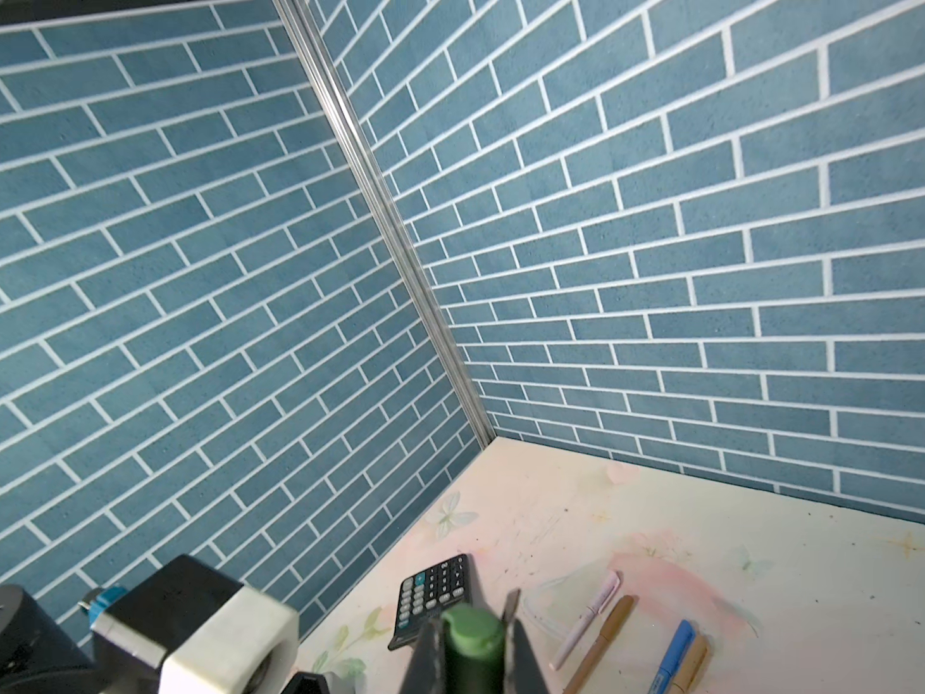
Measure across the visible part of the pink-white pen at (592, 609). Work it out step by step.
Actual span: about 13.7 cm
Edges: (551, 667), (619, 574)
Apparent span = sqrt((619 - 551)^2 + (667 - 574)^2) = 115 px
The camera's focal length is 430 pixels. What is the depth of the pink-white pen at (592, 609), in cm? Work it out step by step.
Depth = focal length * actual span / apparent span = 430 * 13.7 / 115 = 51.2 cm
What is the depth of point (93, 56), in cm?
53.6
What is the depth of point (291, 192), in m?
0.70
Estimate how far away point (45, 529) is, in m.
0.54
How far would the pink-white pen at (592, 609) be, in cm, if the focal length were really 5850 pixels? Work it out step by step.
Depth = focal length * actual span / apparent span = 5850 * 13.7 / 115 = 696.9 cm
